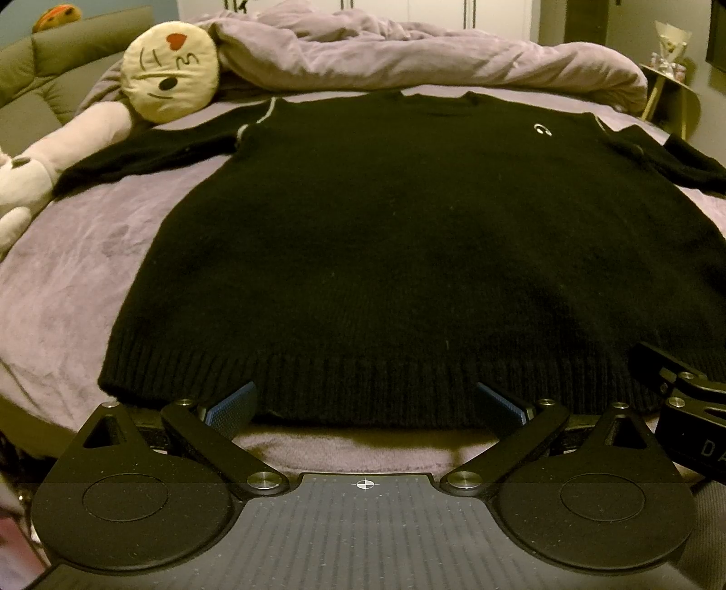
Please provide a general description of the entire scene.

A black knit sweater is spread out on a bed with pale pinkish bedding, and a bunched-up blanket lies behind it. A yellow face cushion and a pale plush toy rest on the left side of the bed. The dark gripper of the camera-bearing device is visible along the bottom of the image.

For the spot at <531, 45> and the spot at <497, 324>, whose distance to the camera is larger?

the spot at <531, 45>

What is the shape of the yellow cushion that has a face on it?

The yellow cushion is round.

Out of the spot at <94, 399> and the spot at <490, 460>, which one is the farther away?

the spot at <94, 399>

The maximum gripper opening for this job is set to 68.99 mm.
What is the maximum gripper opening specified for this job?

68.99 mm

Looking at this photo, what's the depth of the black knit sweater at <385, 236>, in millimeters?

240 mm

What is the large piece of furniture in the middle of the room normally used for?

It is a bed, which is normally used for sleeping and resting.

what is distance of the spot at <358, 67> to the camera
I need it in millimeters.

616 mm

